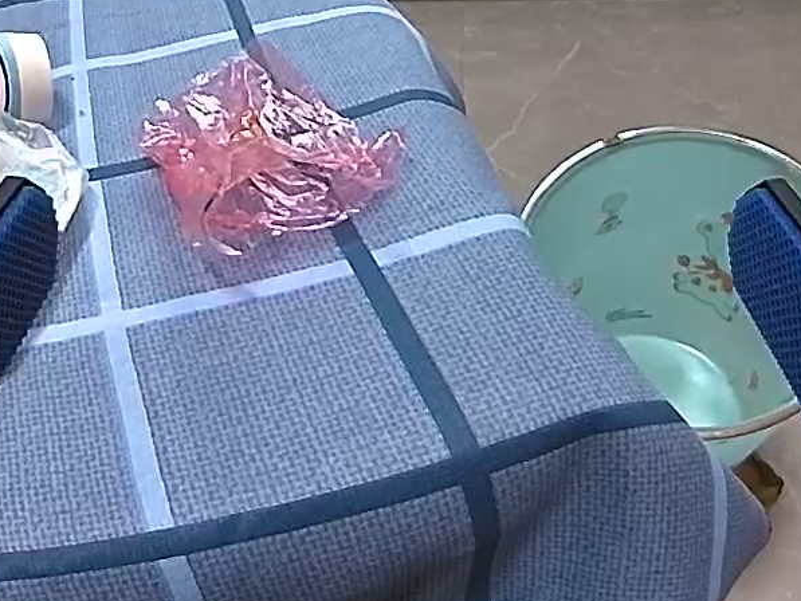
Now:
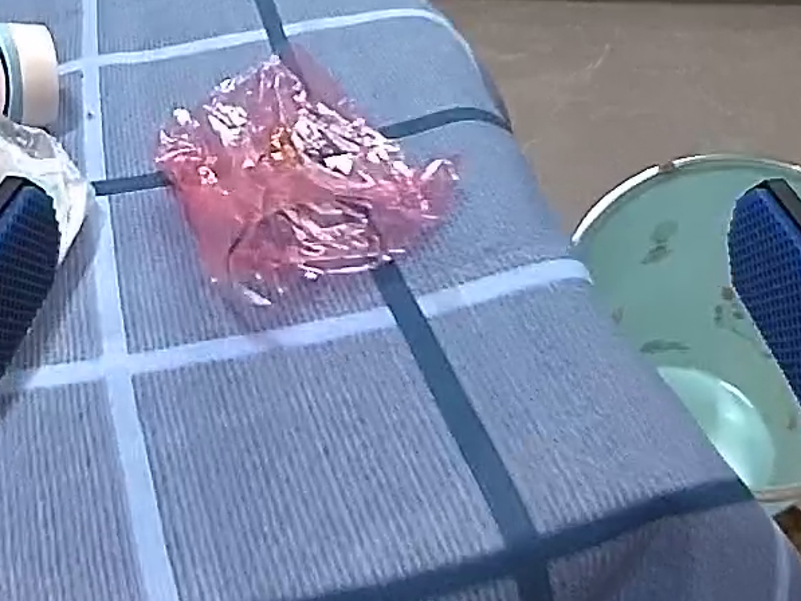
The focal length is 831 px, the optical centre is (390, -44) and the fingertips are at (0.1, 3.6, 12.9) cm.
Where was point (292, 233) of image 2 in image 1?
[261, 201]
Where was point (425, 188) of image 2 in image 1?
[378, 157]
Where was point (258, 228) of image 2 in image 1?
[230, 196]
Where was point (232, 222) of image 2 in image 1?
[208, 192]
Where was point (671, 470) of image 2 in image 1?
[599, 391]
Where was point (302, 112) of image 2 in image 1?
[268, 97]
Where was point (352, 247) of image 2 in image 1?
[314, 210]
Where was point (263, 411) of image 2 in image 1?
[240, 351]
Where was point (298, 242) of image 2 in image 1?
[267, 208]
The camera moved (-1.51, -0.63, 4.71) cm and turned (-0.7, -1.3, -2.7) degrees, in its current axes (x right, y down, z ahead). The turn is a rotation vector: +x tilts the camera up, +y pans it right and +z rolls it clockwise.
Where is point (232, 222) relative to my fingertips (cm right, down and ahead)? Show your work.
In image 1: (208, 192)
Lens distortion: small
With the camera's turn undone = (208, 192) rotated by (0.7, 1.3, 2.7) degrees = (218, 172)
Parallax in y = 172 − 222 = -50 px
Pixels from centre = 172 − (-44) = 216 px
Depth = (focal length × move down − pixels from centre × move ahead) ÷ parallax = (831 × (-0.63) − 216 × 4.71) ÷ (-50) = (-523.53 − 1017.36) ÷ (-50) = -1540.89 ÷ (-50) = 30.8 cm
Right of the camera ≈ -6.2 cm
Down from the camera ≈ 10.3 cm
Offset = (right, down, depth) − fingertips = (-6.2, 10.3, 30.8) − (0.1, 3.6, 12.9) = (-6.3, 6.7, 17.9) cm
Between the fingers? no
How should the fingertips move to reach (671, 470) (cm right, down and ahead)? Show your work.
In image 1: (599, 391)
Lens distortion: too large to triangulate
Estimated depth ≈ 21.5 cm
Right of the camera ≈ 8.9 cm
Down from the camera ≈ 16.3 cm
Offset = (right, down, depth) − fingertips = (8.9, 16.3, 21.5) − (0.1, 3.6, 12.9) = (8.8, 12.7, 8.6) cm
Between the fingers? no
